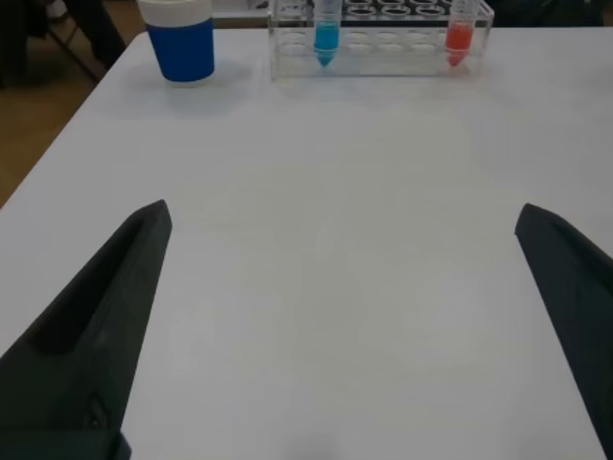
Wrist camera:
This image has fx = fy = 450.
> Is point [405, 288] set back farther from the camera than the blue tube seen at [326, 21]?
no
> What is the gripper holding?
Nothing
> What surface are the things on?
They are on a plain white tabletop.
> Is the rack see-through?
Yes, the rack is clear.
> Is it more than 0.5 meters from the camera to point [173, 439]?
no
> Say the depth of point [298, 78]. Answer in a sentence.
From the viewpoint of this photo, point [298, 78] is 0.508 meters away.
> What's the depth to point [446, 260]? Answer in a sentence.
Relative to the camera, point [446, 260] sits at a depth of 0.304 meters.
